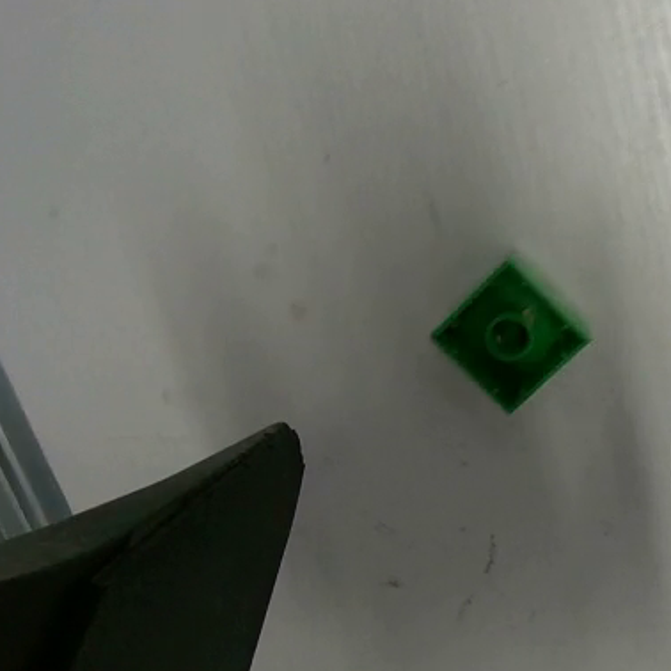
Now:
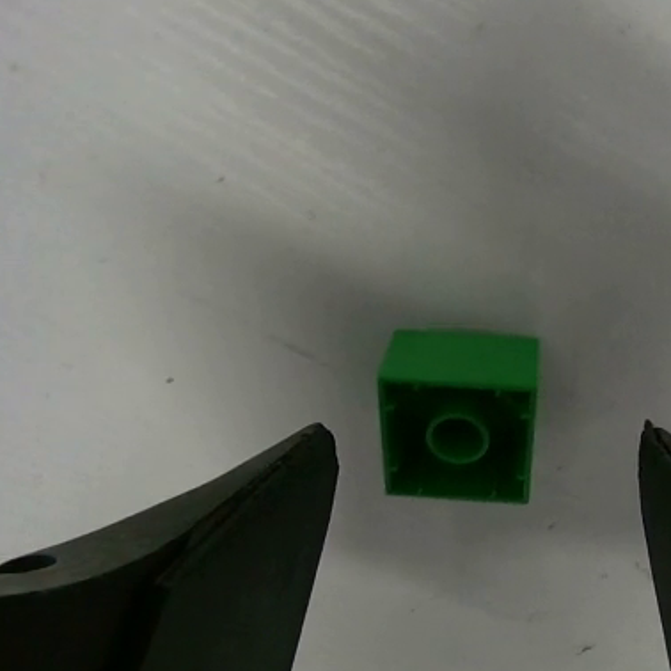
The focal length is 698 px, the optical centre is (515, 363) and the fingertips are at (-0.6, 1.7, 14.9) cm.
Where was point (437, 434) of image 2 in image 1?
[492, 334]
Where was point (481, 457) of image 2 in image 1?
[526, 355]
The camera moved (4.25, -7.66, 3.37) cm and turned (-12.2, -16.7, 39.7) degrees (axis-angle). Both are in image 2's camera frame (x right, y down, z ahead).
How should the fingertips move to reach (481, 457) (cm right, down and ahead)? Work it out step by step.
Match in image 1: (526, 355)
Lens distortion: small
Corrected for the turn = (526, 355) rotated by (12.2, 16.7, -39.7) degrees = (662, 134)
Shift in y = 134 - 457 = -323 px
Pixels from centre = 134 - 363 = -229 px
Depth = (focal length * move down - pixels from centre * move ahead) / shift = (698 * (-7.66) - (-229) * 3.37) / (-323) = (-5346.68 - (-771.73)) / (-323) = -4574.95 / (-323) = 14.2 cm
Right of the camera = (x - centre x) * depth / focal length = (481 - 515) * 14.2 / 698 = -0.7 cm
Down from the camera = (y - centre y) * depth / focal length = (457 - 363) * 14.2 / 698 = 1.9 cm
From the fingertips = (right, down, depth) - fingertips = (-0.7, 1.9, 14.2) - (-0.6, 1.7, 14.9) = (-0.1, 0.2, -0.7) cm
Would the fingertips close on that exact spot? yes
